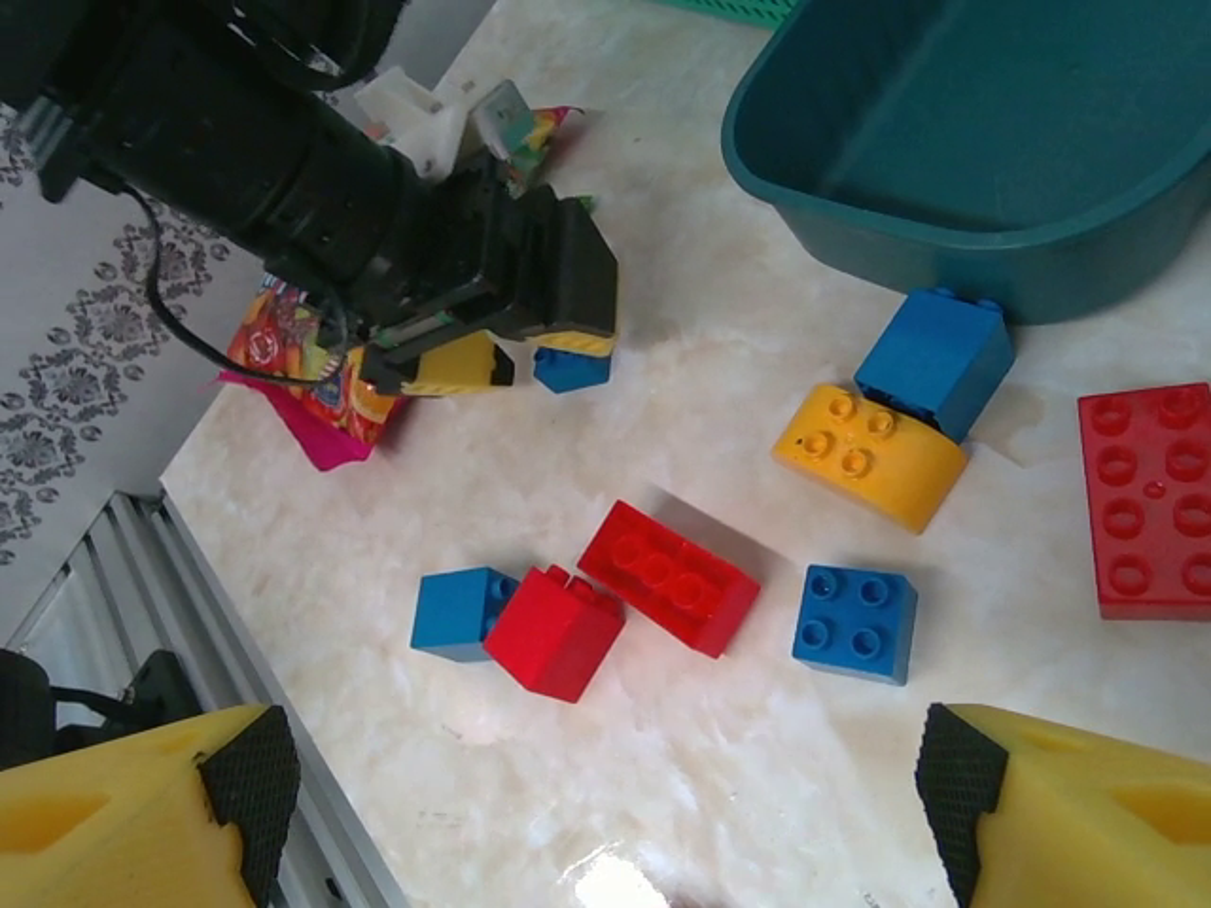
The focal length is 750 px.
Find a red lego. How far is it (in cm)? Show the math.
Location: (666, 576)
Edge pixels: (596, 533), (738, 623)
Apparent size = sqrt((738 - 596)^2 + (623 - 533)^2) = 168 px
Actual size: about 6.6 cm
Distance from the camera = focal length * actual size / apparent size = 750 * 6.6 / 168 = 29.5 cm
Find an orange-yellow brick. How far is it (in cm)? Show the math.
Location: (873, 453)
Edge pixels: (798, 415), (947, 492)
Apparent size = sqrt((947 - 798)^2 + (492 - 415)^2) = 168 px
Actual size: about 5.8 cm
Distance from the camera = focal length * actual size / apparent size = 750 * 5.8 / 168 = 25.9 cm
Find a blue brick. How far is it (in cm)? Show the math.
Location: (856, 613)
Edge pixels: (801, 611), (913, 632)
Apparent size = sqrt((913 - 801)^2 + (632 - 611)^2) = 114 px
Actual size: about 3.4 cm
Distance from the camera = focal length * actual size / apparent size = 750 * 3.4 / 114 = 22.4 cm
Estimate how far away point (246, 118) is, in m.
0.214
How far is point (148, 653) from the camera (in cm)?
48.6
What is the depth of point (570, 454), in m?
0.353
